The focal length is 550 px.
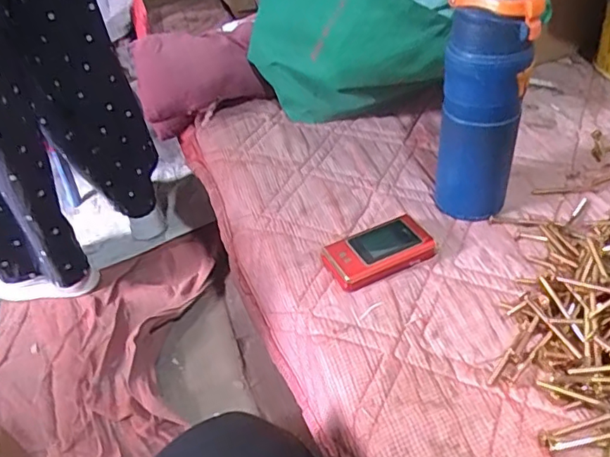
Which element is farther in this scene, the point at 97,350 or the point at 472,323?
the point at 97,350

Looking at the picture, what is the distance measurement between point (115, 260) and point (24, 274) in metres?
0.211

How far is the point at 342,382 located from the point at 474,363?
10.8 cm

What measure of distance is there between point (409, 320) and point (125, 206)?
2.967 ft

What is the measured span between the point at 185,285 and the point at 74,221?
0.394 meters

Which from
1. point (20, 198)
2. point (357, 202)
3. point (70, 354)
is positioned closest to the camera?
point (357, 202)

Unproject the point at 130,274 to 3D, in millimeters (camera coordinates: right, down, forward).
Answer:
(-385, 102, 1219)

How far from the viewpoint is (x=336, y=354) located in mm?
457

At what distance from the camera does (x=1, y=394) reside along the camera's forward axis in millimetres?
996

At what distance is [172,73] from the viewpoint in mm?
866

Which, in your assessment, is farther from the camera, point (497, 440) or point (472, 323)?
point (472, 323)

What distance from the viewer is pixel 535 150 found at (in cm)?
66.2

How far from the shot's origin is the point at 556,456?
1.237 ft

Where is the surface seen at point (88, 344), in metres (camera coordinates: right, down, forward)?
(-0.419, 0.224, 1.071)

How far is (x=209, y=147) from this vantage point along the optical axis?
0.737m

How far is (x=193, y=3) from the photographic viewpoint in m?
1.048

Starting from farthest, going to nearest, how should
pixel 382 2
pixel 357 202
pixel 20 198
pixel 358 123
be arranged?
1. pixel 20 198
2. pixel 358 123
3. pixel 357 202
4. pixel 382 2

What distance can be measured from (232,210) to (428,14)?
0.993 feet

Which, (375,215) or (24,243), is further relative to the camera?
(24,243)

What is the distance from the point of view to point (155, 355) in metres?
1.051

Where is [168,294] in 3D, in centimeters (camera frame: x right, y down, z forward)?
(-28.6, 13.9, 115.5)

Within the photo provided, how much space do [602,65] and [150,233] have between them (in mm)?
985

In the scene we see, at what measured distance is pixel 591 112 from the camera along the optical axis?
719mm
